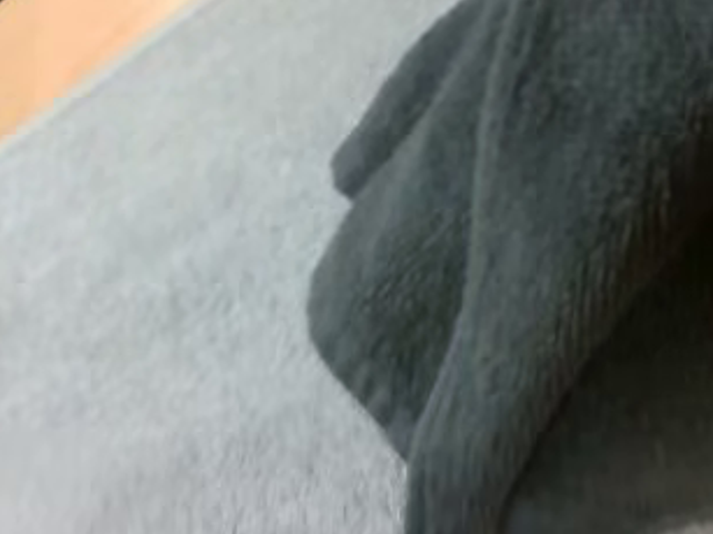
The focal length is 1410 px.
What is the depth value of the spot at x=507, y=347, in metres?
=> 0.259 metres
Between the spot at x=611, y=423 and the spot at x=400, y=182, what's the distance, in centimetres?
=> 7.7 centimetres
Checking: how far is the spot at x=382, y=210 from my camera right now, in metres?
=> 0.315 metres
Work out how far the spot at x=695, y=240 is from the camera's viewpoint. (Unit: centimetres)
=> 25.4 centimetres
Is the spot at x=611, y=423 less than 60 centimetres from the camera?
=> yes
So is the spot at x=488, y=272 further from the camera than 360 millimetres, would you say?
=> no
